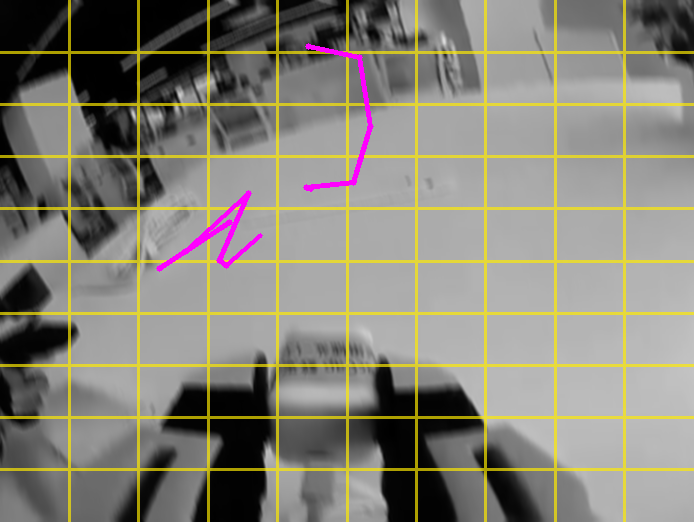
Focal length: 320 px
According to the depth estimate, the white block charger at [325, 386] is 3.5 in from the camera.
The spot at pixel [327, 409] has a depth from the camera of 3.3 in.
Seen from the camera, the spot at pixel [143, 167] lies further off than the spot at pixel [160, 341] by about 97.7 in.
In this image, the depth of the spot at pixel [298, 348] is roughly 4.1 in.
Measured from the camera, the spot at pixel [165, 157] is 101.1 in away.
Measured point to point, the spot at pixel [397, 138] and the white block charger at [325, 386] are 21.9 in apart.
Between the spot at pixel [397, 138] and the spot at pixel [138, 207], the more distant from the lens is the spot at pixel [138, 207].
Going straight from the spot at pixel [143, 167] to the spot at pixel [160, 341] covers 130.9 in.
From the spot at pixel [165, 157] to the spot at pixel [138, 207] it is 35.3 in.
